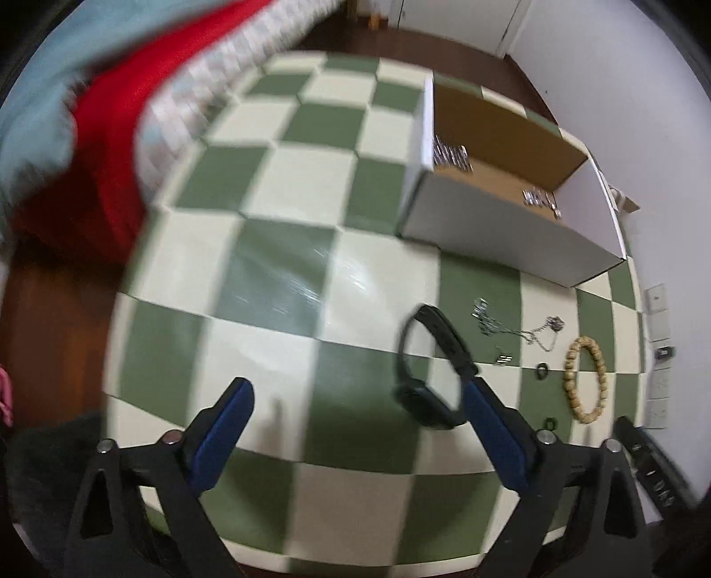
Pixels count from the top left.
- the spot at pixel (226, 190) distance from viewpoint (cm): 18
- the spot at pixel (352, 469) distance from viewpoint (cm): 14
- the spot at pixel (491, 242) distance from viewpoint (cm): 17
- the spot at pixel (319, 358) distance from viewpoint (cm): 16
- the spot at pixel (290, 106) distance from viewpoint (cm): 22
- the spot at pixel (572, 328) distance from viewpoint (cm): 18
